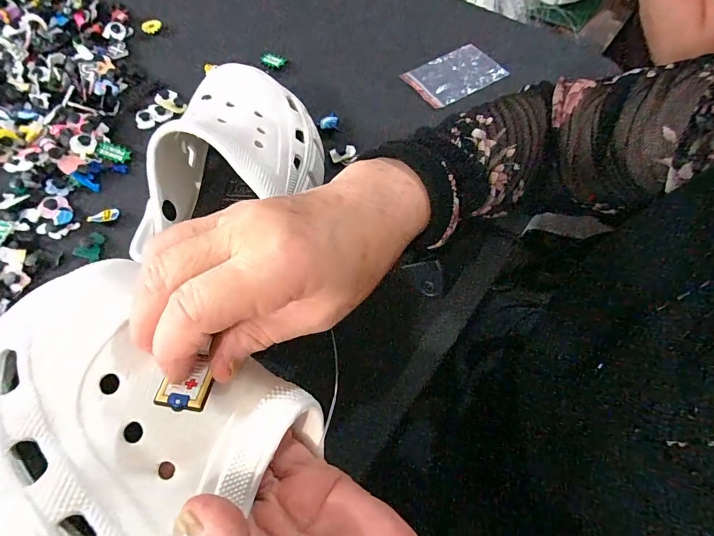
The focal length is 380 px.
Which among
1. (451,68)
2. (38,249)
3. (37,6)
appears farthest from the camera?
(37,6)

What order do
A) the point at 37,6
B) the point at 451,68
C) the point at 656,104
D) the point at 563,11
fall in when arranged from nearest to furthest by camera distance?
1. the point at 656,104
2. the point at 451,68
3. the point at 37,6
4. the point at 563,11

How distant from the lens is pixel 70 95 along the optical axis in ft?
1.401

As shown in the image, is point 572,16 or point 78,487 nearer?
point 78,487

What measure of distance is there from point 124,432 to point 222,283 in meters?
0.087

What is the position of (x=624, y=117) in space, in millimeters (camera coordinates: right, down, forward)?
(170, -96, 246)

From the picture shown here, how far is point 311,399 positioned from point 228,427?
1.49 inches

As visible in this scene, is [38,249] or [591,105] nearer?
[591,105]

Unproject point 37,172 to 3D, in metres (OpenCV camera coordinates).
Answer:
(-0.318, -0.095, 0.383)

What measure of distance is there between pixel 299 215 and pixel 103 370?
0.112 meters

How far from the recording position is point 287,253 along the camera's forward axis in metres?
0.141

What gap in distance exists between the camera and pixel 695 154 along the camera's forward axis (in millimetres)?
215

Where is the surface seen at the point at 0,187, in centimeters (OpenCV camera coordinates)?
(-35.8, -8.1, 38.6)

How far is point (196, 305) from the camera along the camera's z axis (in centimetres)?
13.5

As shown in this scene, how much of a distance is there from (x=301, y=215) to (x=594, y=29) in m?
0.810

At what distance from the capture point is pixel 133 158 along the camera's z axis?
1.336 ft

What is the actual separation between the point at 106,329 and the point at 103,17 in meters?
0.550

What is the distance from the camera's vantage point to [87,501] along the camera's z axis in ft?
0.499

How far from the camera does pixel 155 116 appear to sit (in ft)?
1.408

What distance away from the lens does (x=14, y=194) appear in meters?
0.381

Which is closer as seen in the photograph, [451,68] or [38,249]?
[38,249]

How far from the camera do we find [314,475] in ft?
0.603

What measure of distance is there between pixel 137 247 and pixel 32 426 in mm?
126
